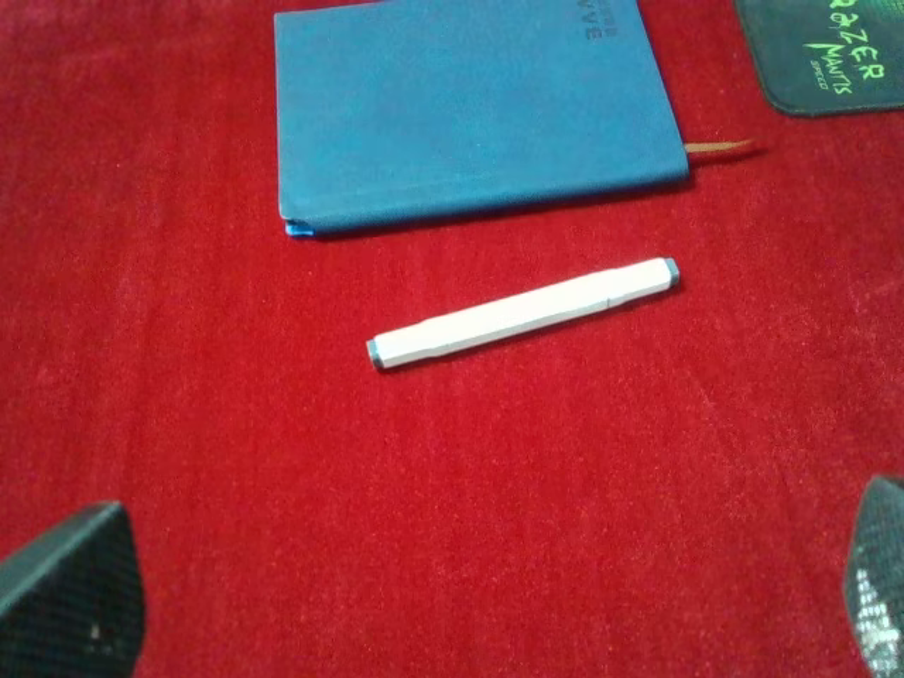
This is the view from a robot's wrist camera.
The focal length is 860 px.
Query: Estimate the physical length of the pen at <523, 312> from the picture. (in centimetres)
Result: 15.2
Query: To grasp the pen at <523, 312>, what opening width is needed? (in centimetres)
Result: 1.9
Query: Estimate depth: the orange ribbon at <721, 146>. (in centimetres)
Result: 44.6
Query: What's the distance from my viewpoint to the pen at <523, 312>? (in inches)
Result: 15.8
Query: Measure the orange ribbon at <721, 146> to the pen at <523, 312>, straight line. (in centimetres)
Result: 14.4
